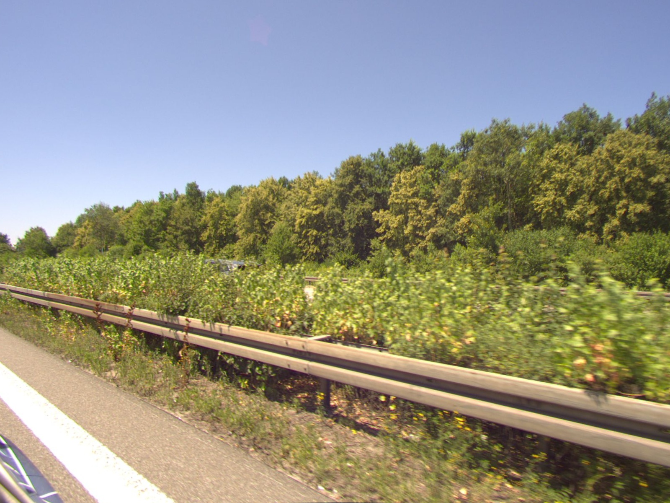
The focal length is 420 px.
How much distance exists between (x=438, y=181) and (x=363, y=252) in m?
12.8

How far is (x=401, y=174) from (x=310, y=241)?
13.4 meters

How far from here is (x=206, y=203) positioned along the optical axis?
7631 cm

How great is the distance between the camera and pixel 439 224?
4098cm

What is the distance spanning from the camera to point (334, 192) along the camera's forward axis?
49251mm

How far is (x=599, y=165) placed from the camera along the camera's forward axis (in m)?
31.3

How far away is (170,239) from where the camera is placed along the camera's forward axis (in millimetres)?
74371

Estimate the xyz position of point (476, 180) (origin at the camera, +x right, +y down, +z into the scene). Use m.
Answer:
(13.48, -6.55, 39.45)

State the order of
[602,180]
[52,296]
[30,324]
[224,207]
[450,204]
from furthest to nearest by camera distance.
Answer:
[224,207]
[450,204]
[602,180]
[30,324]
[52,296]

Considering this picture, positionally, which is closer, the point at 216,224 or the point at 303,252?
the point at 303,252

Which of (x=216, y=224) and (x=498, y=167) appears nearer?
(x=498, y=167)

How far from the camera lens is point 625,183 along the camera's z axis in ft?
99.8

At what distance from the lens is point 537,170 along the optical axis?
133 feet

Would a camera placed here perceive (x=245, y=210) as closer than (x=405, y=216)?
No

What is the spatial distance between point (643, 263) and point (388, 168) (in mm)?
31771

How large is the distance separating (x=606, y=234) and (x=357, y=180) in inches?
1066

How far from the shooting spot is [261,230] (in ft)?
199

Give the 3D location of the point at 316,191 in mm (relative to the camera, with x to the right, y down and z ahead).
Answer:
(-2361, -7476, 53388)

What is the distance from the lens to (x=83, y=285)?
7.72 metres

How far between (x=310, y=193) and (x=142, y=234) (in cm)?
3116

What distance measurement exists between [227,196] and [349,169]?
3042cm

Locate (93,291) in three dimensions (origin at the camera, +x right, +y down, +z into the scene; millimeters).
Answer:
(-4615, 732, 8100)

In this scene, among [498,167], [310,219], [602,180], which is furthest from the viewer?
[310,219]
